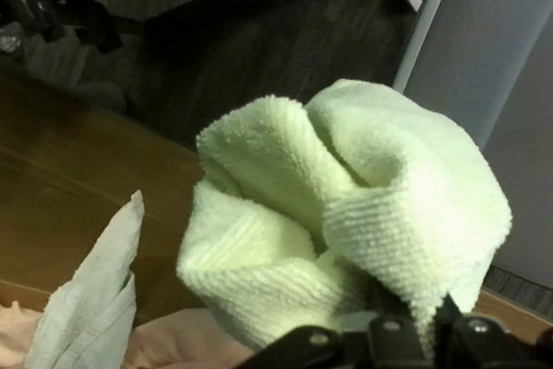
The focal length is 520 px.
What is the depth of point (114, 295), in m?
0.48
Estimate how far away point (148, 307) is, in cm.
50.5
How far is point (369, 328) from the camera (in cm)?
12.8
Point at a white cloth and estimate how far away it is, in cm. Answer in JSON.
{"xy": [75, 355], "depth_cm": 46.0}
